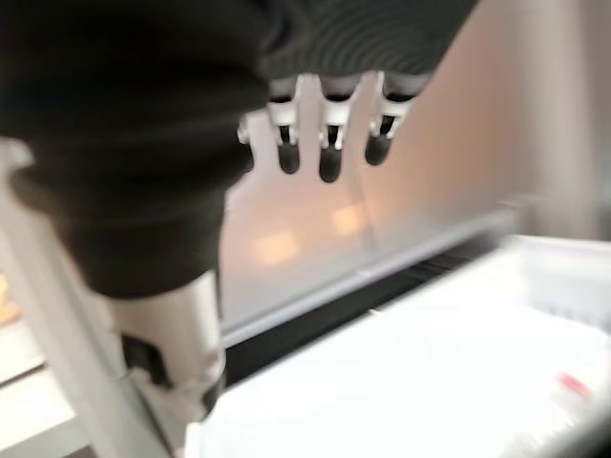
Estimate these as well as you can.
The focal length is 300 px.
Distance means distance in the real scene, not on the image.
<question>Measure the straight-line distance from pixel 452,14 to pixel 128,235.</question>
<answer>around 96 mm</answer>
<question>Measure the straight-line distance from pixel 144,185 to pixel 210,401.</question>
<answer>around 100 mm</answer>
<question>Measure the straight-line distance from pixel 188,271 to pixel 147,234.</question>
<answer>around 15 mm</answer>
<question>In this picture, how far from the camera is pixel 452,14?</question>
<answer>around 76 mm</answer>
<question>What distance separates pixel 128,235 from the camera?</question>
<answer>around 70 mm</answer>
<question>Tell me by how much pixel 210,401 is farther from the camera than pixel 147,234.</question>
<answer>around 54 mm</answer>
